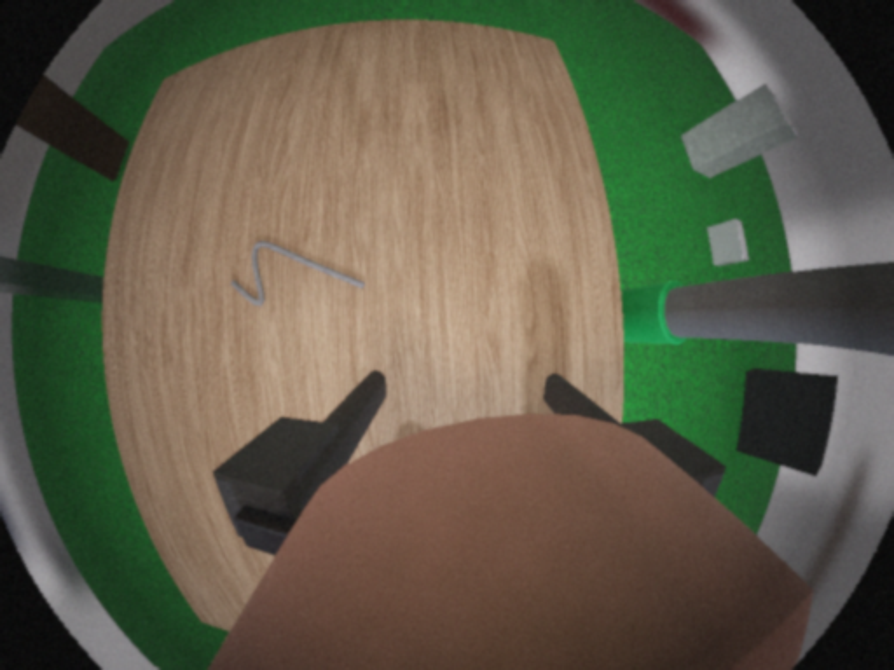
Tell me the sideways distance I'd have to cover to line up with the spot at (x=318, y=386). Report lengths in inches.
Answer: Maybe 5.6in left.
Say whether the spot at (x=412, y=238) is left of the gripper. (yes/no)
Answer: Yes.
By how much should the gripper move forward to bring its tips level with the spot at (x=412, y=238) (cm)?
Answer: Around 15.9cm to go.
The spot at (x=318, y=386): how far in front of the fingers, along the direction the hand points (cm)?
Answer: It's 12.3cm.
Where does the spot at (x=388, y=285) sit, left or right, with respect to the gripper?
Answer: Going by the photo, left.
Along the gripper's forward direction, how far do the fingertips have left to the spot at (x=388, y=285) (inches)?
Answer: Around 5.9in forward.
